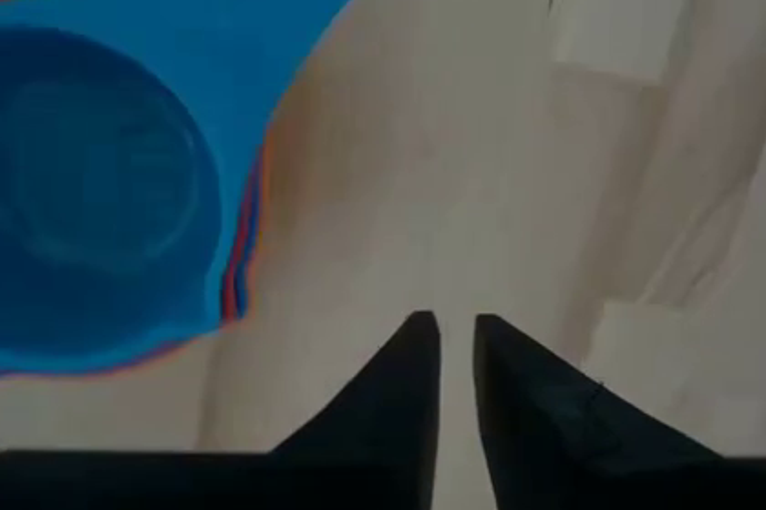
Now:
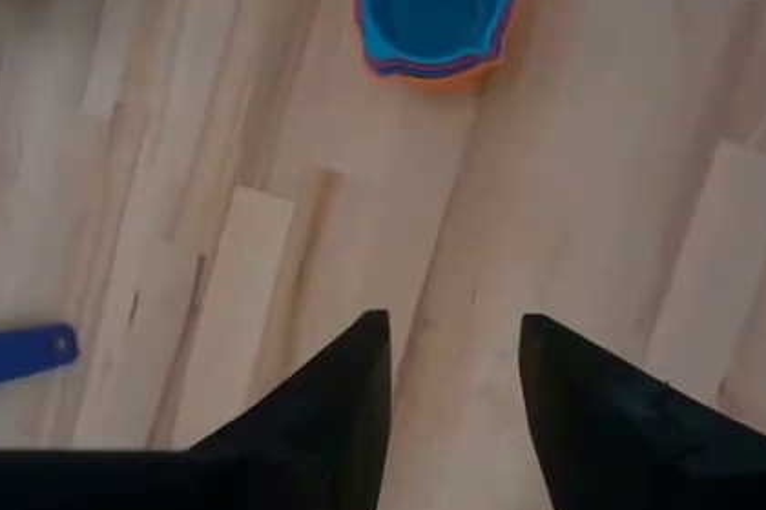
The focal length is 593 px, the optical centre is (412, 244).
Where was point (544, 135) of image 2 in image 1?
[348, 327]
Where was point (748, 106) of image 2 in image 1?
[646, 245]
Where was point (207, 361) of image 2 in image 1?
out of view
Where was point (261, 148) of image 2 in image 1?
out of view
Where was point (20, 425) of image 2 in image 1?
out of view
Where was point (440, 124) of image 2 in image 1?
hidden
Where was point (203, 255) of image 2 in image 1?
out of view
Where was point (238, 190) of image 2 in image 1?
out of view
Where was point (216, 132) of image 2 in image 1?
out of view
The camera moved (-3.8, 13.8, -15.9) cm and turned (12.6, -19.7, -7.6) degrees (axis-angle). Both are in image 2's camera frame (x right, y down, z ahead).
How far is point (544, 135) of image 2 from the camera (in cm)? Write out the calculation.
In image 1: (348, 327)
Lens distortion: small
Corrected for the turn = (348, 327) rotated by (-12.6, 19.7, 7.6) degrees = (537, 475)
Parallax in y = 475 − 135 = 340 px
Pixels from centre = 475 − 244 = 231 px
Depth = (focal length × move down − pixels from centre × move ahead) / parallax = (593 × 13.8 − 231 × (-15.9)) / 340 = (8183.4 − (-3672.9)) / 340 = 11856.3 / 340 = 34.9 cm
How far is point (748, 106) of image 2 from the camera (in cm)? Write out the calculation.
In image 1: (646, 245)
Lens distortion: small
Corrected for the turn = (646, 245) rotated by (-12.6, 19.7, 7.6) degrees = (934, 452)
Parallax in y = 452 − 106 = 346 px
Pixels from centre = 452 − 244 = 208 px
Depth = (focal length × move down − pixels from centre × move ahead) / parallax = (593 × 13.8 − 208 × (-15.9)) / 346 = (8183.4 − (-3307.2)) / 346 = 11490.6 / 346 = 33.2 cm
